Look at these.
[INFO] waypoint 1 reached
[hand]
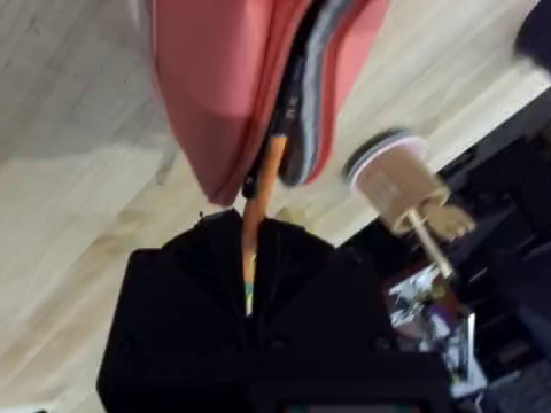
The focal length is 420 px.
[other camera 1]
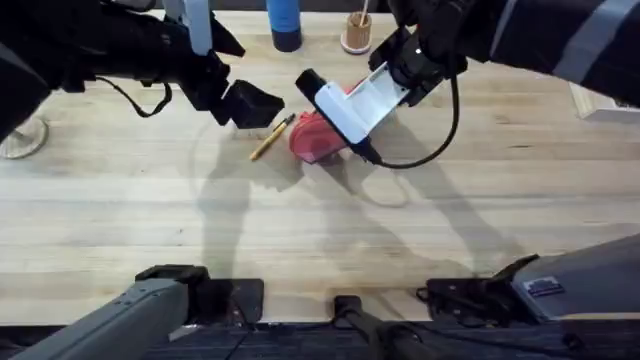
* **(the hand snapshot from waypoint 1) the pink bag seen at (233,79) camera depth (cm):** 17.8
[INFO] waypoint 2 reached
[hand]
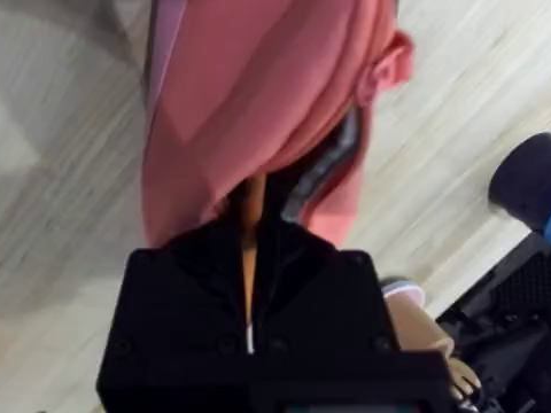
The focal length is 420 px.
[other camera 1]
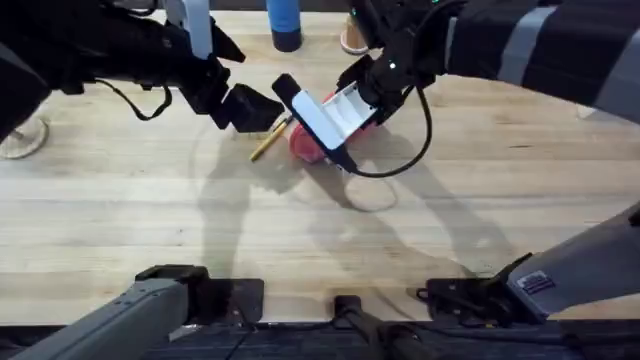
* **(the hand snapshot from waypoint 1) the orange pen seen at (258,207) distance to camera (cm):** 19.4
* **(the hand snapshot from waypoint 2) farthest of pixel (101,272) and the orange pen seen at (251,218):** pixel (101,272)
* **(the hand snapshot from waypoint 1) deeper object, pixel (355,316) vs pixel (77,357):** pixel (77,357)
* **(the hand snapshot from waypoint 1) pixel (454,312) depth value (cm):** 125.3
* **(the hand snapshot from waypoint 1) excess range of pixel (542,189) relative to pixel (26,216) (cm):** 213.9
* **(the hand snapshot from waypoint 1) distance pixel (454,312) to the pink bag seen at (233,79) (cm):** 125.2
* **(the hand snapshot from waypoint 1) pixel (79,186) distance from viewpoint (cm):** 27.5
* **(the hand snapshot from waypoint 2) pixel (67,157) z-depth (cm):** 20.2
